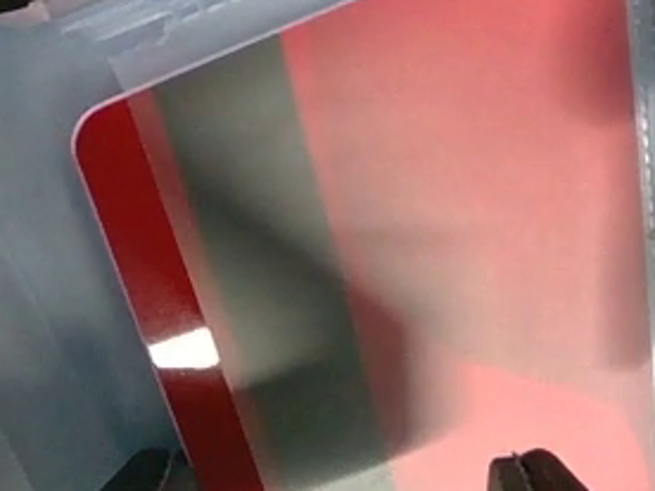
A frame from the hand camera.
Input: What's the depth to the spot at pixel x=340, y=46? Measure in mm.
Output: 83mm
Input: Camera distance of the spot at pixel x=323, y=10? Measure in mm.
Output: 81mm
Input: What is the distance between the camera and the spot at pixel x=490, y=155? Measure in mm.
Output: 96mm
Input: How much distance separates the camera from the spot at pixel x=160, y=487? Measure in mm.
Output: 87mm
Input: Could you work out the distance between the spot at pixel x=8, y=259 and the spot at pixel x=340, y=46? Measure in mm.
Output: 32mm
Input: What's the 3D distance the spot at pixel x=323, y=10 to the spot at pixel x=210, y=112? Measure in mm.
Output: 12mm
Input: how far away is the spot at pixel x=594, y=22 from the camera in this shot
Measure in mm.
Output: 96mm
Input: What's the range from the camera to the spot at pixel x=210, y=112? Measure in mm.
Output: 79mm
